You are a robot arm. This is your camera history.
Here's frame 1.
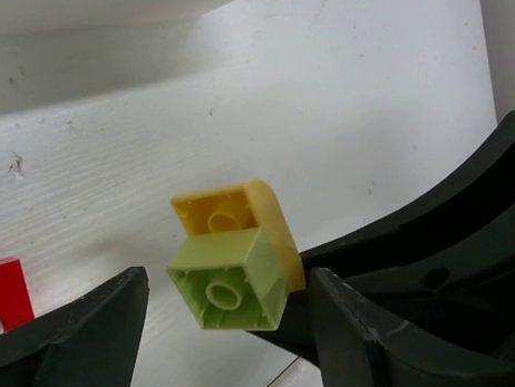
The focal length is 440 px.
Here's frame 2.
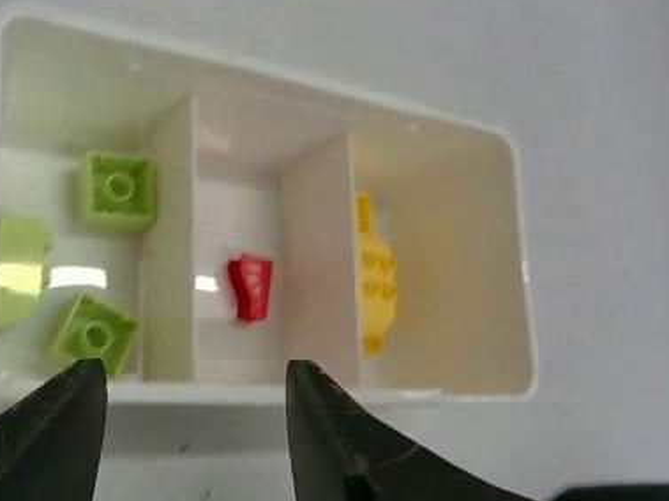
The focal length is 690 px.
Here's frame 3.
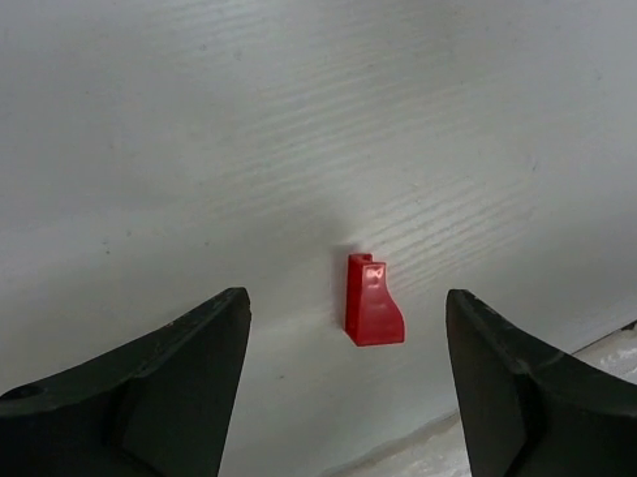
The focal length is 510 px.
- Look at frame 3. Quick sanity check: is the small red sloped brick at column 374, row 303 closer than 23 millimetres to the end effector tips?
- no
